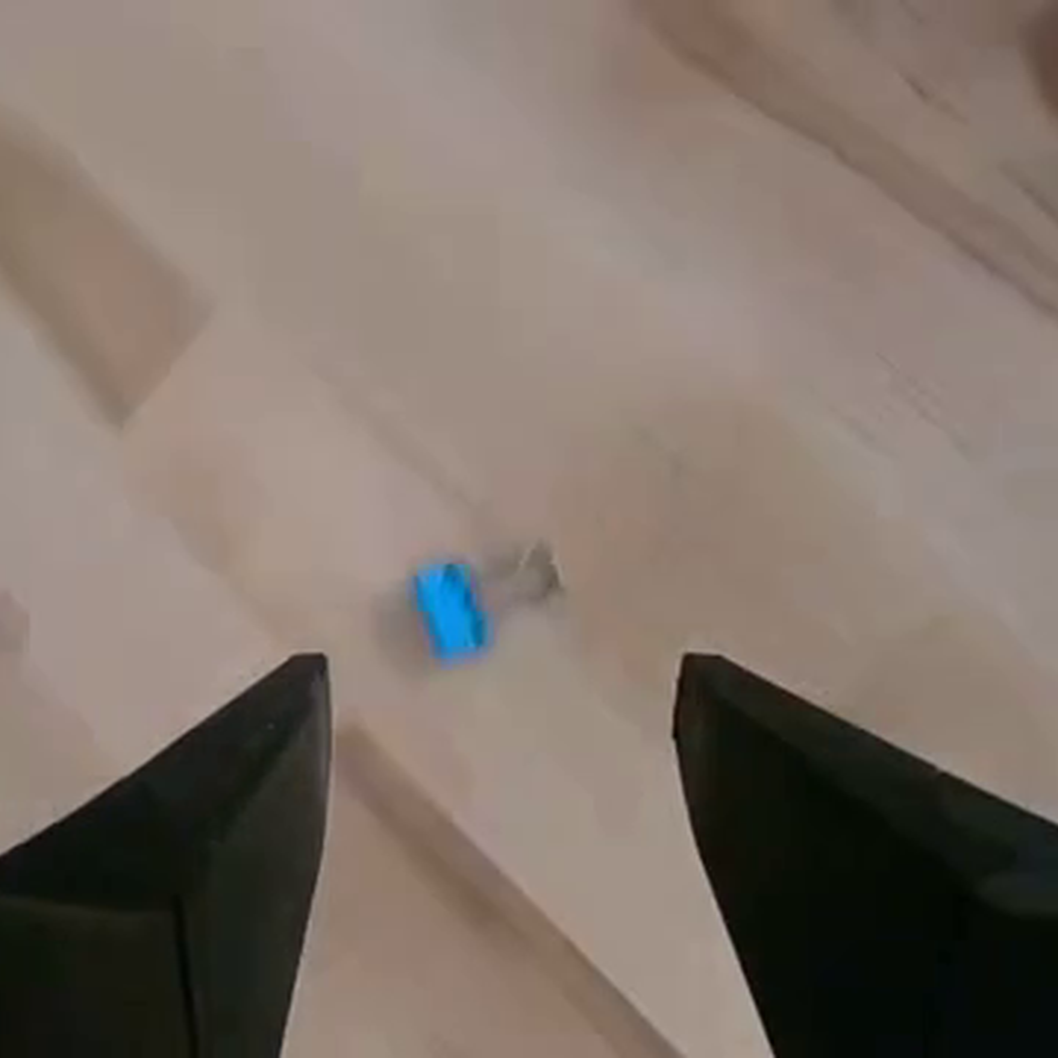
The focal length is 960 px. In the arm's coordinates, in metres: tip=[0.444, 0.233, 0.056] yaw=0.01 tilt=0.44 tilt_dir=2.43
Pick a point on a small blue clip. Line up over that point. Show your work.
Small blue clip: at (454, 612)
Spot straight below the gripper: (594, 615)
Gap right in the picture ~ -0.023 m
Gap up in the picture ~ 0.000 m
Picture right, in the arm's axes = (cos(yaw), sin(yaw)) = (cos(0.01), sin(0.01)) = (1.000, 0.010)
Picture up, in the arm's axes = (-sin(yaw), cos(yaw)) = (-0.010, 1.000)
Move = gap right * picture right + gap up * picture up = -0.023 * (1.000, 0.010) + 0.000 * (-0.010, 1.000) = (-0.023, 0.000) m
Target = tip + move = (0.444, 0.233) + (-0.023, 0.000) = (0.421, 0.233) m
Distance to move = sqrt((-0.023)**2 + 0.000**2) = 0.023 m
Lined up before the move (within 0.02 m)? 0.023 >= 0.02, so no
